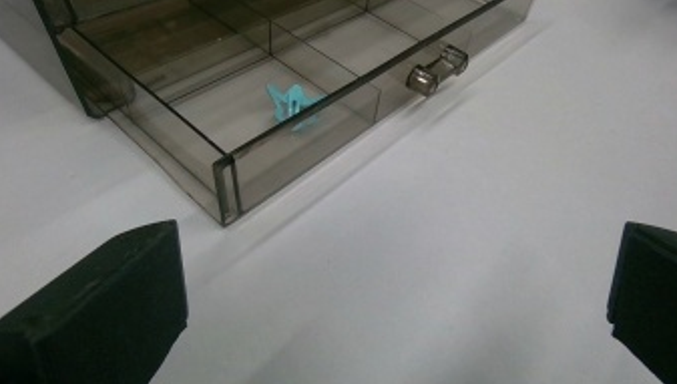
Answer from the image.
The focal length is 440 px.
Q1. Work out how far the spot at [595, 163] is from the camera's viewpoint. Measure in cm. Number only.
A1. 18.3

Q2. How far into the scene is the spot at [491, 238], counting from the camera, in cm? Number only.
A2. 15.2

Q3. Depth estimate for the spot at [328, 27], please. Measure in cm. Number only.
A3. 23.9

